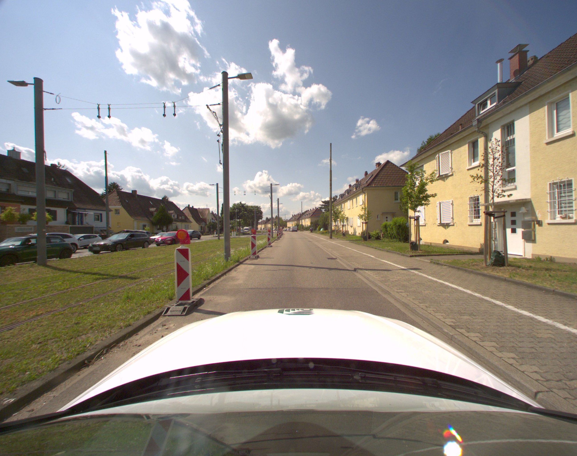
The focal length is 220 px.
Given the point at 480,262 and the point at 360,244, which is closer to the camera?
the point at 480,262

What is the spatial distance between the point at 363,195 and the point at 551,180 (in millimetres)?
21146

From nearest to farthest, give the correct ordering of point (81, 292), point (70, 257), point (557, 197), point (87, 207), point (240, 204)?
point (81, 292), point (557, 197), point (70, 257), point (87, 207), point (240, 204)

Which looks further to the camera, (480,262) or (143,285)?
(480,262)

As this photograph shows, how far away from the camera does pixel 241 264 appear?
896 cm

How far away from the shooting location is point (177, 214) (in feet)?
191

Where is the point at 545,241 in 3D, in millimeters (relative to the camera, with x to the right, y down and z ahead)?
(9345, 545, 7978)

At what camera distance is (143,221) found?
43868 millimetres

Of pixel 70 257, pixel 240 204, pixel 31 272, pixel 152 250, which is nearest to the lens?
pixel 31 272

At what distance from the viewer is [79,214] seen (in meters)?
31.0

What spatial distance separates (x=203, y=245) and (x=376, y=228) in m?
20.6

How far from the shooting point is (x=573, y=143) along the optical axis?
711 centimetres

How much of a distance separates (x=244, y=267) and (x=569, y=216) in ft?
37.7

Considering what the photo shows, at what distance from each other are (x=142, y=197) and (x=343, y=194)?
45.6 metres

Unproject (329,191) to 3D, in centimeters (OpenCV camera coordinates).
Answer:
(475, -446, 2747)

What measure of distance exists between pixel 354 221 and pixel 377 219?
19.5 feet

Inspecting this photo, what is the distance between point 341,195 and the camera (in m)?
46.9

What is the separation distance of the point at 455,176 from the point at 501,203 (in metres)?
3.32

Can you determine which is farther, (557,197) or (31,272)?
(31,272)

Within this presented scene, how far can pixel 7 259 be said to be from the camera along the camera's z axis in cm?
972

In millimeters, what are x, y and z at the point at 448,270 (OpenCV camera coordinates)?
(4870, 1348, 6751)

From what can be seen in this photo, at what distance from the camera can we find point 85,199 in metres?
32.6

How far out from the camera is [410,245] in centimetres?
1142
